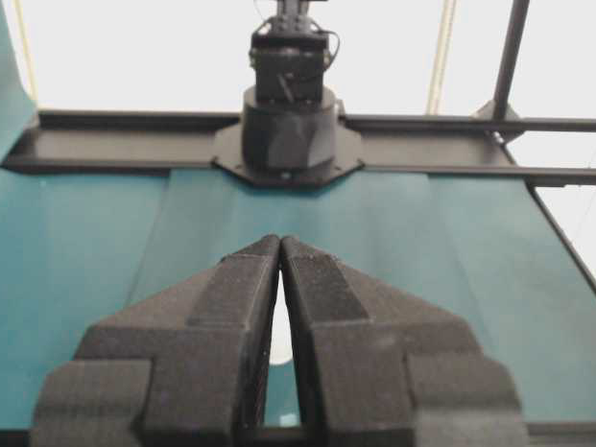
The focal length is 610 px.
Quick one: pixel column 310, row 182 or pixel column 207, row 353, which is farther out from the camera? pixel column 310, row 182
